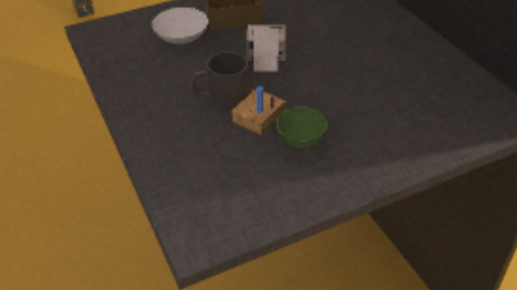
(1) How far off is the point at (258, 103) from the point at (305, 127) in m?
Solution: 0.10
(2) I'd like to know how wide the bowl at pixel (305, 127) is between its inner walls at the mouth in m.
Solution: 0.09
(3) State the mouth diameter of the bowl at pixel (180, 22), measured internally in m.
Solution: 0.13
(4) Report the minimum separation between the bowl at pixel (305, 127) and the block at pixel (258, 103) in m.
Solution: 0.02
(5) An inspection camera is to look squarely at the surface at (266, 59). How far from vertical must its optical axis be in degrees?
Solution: 53
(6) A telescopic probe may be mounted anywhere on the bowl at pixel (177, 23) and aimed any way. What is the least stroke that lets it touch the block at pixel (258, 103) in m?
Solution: 0.23
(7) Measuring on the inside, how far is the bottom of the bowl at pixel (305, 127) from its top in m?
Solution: 0.03
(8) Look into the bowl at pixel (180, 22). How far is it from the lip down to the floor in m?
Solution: 0.03
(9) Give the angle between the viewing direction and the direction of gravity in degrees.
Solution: 46
